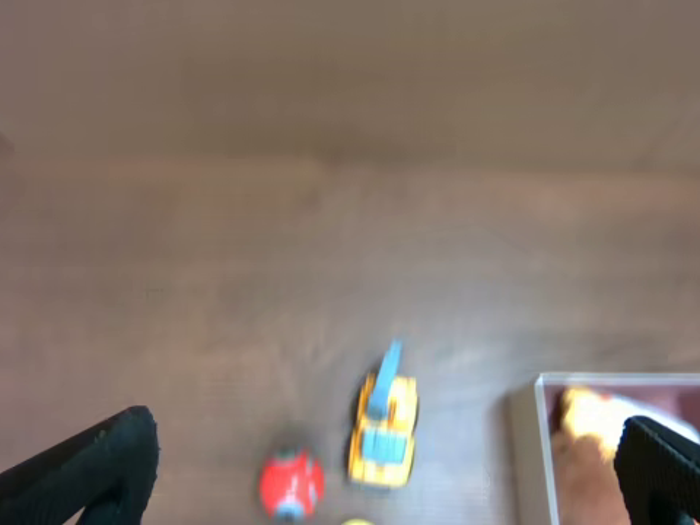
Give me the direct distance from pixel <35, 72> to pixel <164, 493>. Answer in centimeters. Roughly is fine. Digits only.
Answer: 44
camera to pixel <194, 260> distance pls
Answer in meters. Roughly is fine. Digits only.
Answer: 0.56
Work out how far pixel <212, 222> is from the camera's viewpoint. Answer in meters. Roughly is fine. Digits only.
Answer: 0.58
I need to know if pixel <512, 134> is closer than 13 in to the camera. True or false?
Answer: false
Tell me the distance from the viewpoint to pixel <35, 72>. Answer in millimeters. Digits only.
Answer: 511
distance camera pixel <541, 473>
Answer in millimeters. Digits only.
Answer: 392
